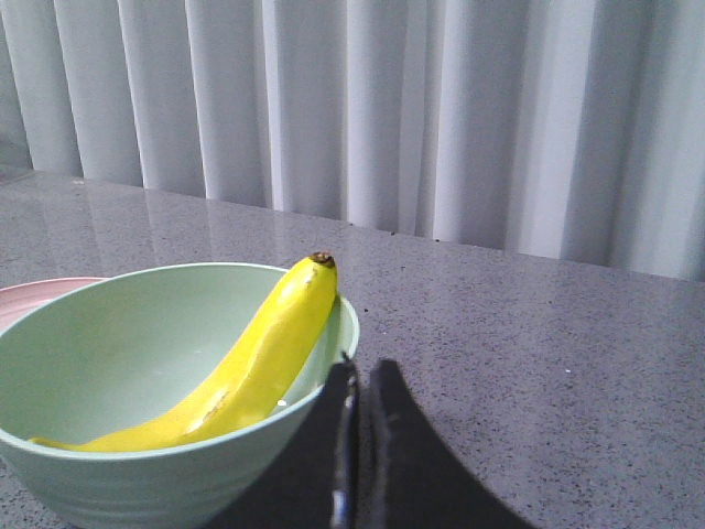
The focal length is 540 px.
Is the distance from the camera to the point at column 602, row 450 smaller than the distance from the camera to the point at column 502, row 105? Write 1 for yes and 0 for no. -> 1
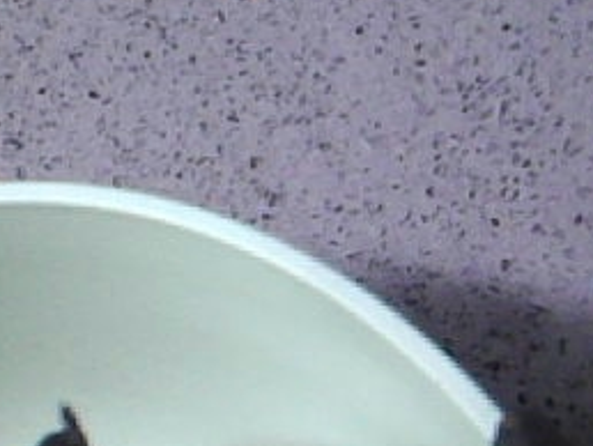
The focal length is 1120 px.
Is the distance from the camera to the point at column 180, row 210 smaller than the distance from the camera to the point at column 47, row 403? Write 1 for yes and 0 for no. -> 1
